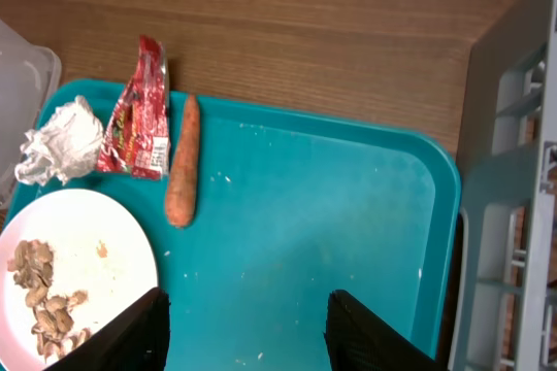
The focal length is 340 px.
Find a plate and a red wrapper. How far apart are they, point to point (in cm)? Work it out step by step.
Plate: pixel (74, 220), depth ≈ 33.4 cm
Red wrapper: pixel (133, 154), depth ≈ 32.9 cm
Offset in the image plane ≈ 9.0 cm
Depth offset = 33.4 - 32.9 = 0.5 cm
Distance = sqrt(offset in the image plane^2 + depth offset^2) = sqrt(9.0^2 + 0.5^2) = 9.0 cm
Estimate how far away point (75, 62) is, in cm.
38.2
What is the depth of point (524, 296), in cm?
17.3
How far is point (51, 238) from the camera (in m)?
0.34
